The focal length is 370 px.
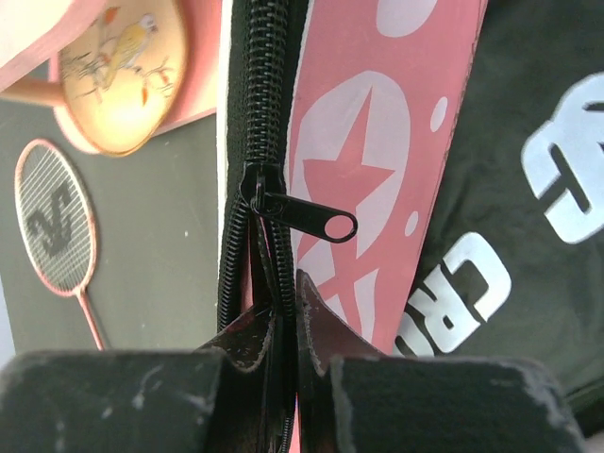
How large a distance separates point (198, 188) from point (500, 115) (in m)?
0.30

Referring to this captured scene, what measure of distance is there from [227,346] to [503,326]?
0.24 metres

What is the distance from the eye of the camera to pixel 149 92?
0.38m

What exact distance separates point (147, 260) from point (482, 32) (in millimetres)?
426

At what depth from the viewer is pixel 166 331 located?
0.47 metres

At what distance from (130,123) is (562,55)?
15.09 inches

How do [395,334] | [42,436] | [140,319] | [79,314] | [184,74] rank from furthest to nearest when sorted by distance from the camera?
[79,314], [140,319], [184,74], [395,334], [42,436]

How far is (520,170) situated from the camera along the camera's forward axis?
0.802 feet

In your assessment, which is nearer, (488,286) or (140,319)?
(488,286)

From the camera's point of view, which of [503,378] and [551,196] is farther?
[551,196]

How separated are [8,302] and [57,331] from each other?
170 millimetres

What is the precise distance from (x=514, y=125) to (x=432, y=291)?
5.08 inches

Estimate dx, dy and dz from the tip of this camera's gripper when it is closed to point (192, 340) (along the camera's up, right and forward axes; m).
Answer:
(-0.115, -0.130, 0.301)

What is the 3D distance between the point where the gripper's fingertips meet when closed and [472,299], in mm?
171

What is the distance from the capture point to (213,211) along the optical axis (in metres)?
0.40

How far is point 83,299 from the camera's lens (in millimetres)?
547

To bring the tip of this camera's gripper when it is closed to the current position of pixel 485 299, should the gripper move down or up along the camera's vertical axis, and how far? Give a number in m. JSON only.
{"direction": "down", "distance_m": 0.029}

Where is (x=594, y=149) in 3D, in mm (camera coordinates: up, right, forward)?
(49, 178, 223)

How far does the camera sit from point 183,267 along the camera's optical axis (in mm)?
440

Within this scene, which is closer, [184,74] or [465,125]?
[465,125]

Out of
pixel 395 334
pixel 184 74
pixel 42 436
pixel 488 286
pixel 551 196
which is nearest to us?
pixel 42 436

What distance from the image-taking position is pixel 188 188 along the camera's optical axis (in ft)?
1.38

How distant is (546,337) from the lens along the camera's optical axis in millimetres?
243

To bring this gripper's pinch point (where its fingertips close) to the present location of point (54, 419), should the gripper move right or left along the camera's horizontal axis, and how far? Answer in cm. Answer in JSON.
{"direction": "left", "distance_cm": 1.6}

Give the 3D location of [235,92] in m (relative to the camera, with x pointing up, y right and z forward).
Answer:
(0.034, -0.016, 0.090)

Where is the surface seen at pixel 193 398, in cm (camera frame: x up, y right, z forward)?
(-1.4, -0.9, 3.1)

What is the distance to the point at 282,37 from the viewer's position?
87mm
